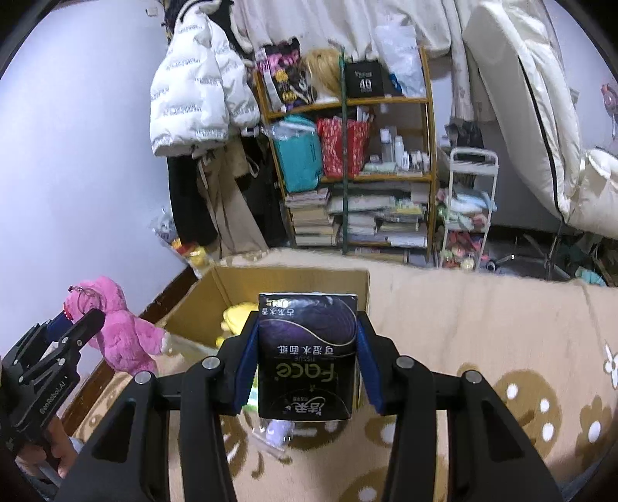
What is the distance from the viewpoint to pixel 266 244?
47.10 inches

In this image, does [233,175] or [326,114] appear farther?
[233,175]

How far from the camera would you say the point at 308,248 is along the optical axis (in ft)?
4.065

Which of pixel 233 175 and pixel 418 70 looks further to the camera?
pixel 233 175

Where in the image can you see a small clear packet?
(276, 431)

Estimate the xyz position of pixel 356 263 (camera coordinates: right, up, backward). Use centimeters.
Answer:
(10.4, -1.6, -50.5)

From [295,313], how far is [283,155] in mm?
942

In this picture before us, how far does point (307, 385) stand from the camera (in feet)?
0.317

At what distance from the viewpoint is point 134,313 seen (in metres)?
0.991

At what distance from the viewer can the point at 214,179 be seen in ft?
3.191

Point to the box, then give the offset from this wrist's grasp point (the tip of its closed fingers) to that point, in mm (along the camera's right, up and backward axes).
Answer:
(294, 282), offset (-20, 0, -208)

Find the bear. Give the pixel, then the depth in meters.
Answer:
(120,332), 0.148 meters

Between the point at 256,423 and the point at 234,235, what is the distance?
1.020 meters

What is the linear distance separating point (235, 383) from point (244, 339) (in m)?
0.025

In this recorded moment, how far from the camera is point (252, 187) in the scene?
1.140 m

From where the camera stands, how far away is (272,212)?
1.199 metres

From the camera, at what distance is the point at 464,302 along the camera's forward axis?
1.138ft

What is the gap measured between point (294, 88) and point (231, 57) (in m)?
0.303

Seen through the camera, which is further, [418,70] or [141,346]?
[418,70]

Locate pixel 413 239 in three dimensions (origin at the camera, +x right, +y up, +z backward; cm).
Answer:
(49.8, 8.1, -104.0)

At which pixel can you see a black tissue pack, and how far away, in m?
(307, 355), 0.100 m
